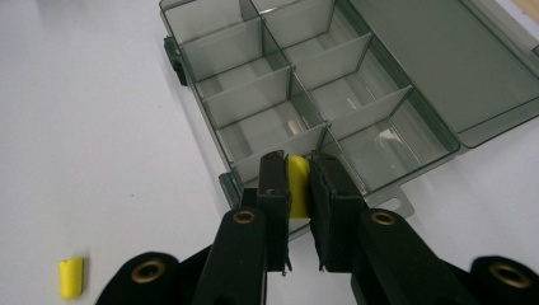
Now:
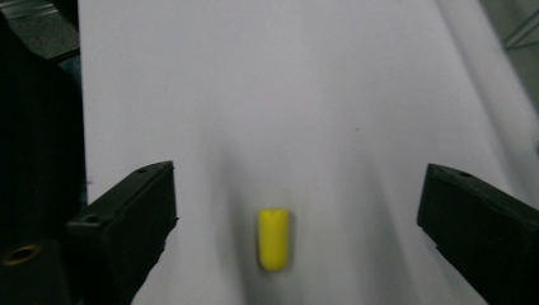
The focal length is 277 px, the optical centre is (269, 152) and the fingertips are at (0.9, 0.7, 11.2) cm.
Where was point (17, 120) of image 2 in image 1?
out of view
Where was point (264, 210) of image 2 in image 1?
[62, 261]
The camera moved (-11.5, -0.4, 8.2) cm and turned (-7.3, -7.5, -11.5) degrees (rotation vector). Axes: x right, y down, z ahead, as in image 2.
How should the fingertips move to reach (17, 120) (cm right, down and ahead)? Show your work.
Same point in image 1: out of view, so can't triangulate
Depth by eye ≈ 17.7 cm
Right of the camera = (x - centre x) * depth / focal length = (17 - 269) * 17.7 / 277 = -16.1 cm
Down from the camera = (y - centre y) * depth / focal length = (120 - 152) * 17.7 / 277 = -2.0 cm
From the fingertips = (right, down, depth) - fingertips = (-16.1, -2.0, 17.7) - (0.9, 0.7, 11.2) = (-17.0, -2.7, 6.5) cm
Between the fingers? no
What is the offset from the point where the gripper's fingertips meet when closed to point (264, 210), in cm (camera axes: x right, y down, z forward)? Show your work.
Same point in image 1: (62, 261)
Lens distortion: small
With the camera's turn undone = (62, 261) rotated by (7.3, 7.5, 11.5) degrees = (107, 180)
Shift in x = 107 - 264 = -157 px
Pixels from centre = 107 - 269 = -162 px
Depth = (focal length * move right - pixels from centre * move ahead) / shift = (277 * (-11.5) - (-162) * 8.2) / (-157) = (-3185.5 - (-1328.4)) / (-157) = -1857.1 / (-157) = 11.8 cm
Right of the camera = (x - centre x) * depth / focal length = (264 - 269) * 11.8 / 277 = -0.2 cm
Down from the camera = (y - centre y) * depth / focal length = (210 - 152) * 11.8 / 277 = 2.5 cm
From the fingertips = (right, down, depth) - fingertips = (-0.2, 2.5, 11.8) - (0.9, 0.7, 11.2) = (-1.1, 1.8, 0.6) cm
Between the fingers? no
